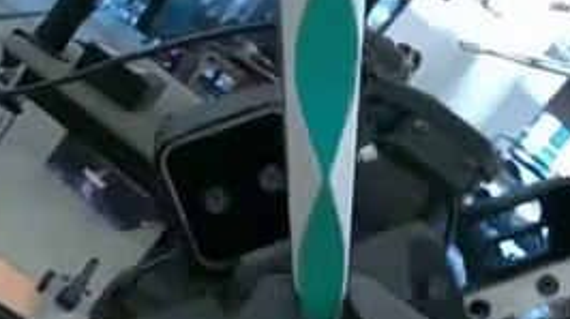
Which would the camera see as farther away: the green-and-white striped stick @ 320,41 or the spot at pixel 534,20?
The spot at pixel 534,20
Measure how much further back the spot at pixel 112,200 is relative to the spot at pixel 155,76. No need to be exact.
About 2.1 metres
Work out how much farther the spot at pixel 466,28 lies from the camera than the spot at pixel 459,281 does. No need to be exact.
About 4.5 metres
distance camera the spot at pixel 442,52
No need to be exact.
About 4.8 metres
